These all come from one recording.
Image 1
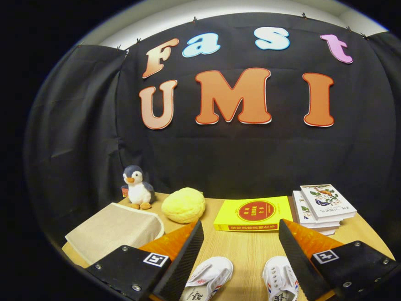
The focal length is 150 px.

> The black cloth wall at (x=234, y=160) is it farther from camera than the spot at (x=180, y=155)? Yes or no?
No
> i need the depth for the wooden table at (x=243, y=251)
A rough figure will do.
The camera's distance to the wooden table at (x=243, y=251) comes out to 320 mm.
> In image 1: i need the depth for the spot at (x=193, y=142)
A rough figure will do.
The spot at (x=193, y=142) has a depth from the camera of 764 mm.
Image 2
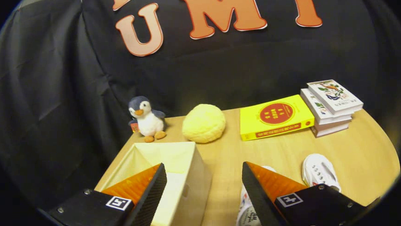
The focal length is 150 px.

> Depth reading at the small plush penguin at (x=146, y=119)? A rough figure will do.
From the viewpoint of this photo, the small plush penguin at (x=146, y=119) is 642 mm away.
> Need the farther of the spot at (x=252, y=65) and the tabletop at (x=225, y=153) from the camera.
Of the pair the spot at (x=252, y=65) and the tabletop at (x=225, y=153), the one farther out is the spot at (x=252, y=65).
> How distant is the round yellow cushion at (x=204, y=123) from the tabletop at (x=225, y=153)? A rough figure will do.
The distance from the tabletop at (x=225, y=153) to the round yellow cushion at (x=204, y=123) is 135 mm.
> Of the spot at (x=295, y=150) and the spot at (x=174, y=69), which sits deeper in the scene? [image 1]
Ranking the spot at (x=295, y=150) and the spot at (x=174, y=69) by depth, the farther comes out as the spot at (x=174, y=69).
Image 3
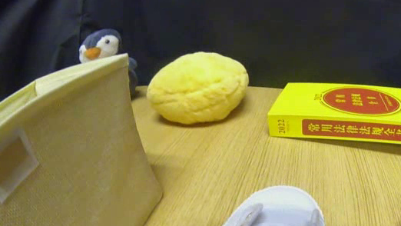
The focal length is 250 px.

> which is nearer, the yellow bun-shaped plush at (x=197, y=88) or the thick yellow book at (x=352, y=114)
In the depth comparison of the yellow bun-shaped plush at (x=197, y=88) and the thick yellow book at (x=352, y=114), the closer one is the thick yellow book.
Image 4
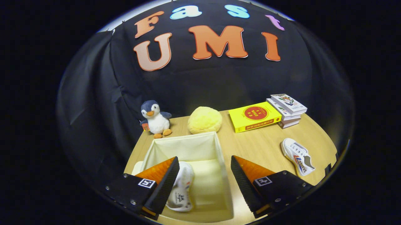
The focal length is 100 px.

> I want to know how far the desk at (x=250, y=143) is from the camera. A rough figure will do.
The desk at (x=250, y=143) lies at roughly 399 mm from the camera.
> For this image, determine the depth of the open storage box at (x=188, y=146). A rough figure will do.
The z-distance from the camera to the open storage box at (x=188, y=146) is 297 mm.
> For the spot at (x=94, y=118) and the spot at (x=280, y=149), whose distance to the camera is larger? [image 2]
Depth comparison of the spot at (x=94, y=118) and the spot at (x=280, y=149): the farther is the spot at (x=94, y=118).
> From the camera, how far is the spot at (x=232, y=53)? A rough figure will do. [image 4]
Along the camera's viewing axis, the spot at (x=232, y=53) is 510 mm out.
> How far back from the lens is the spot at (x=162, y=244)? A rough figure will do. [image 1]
The camera is separated from the spot at (x=162, y=244) by 97 mm.
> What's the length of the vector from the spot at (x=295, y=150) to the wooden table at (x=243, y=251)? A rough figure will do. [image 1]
The distance separating the spot at (x=295, y=150) and the wooden table at (x=243, y=251) is roughly 524 mm.
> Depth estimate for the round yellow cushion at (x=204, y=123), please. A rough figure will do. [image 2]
Seen from the camera, the round yellow cushion at (x=204, y=123) lies at a depth of 510 mm.
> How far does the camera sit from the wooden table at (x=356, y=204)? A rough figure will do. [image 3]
From the look of it, the wooden table at (x=356, y=204) is 207 mm from the camera.
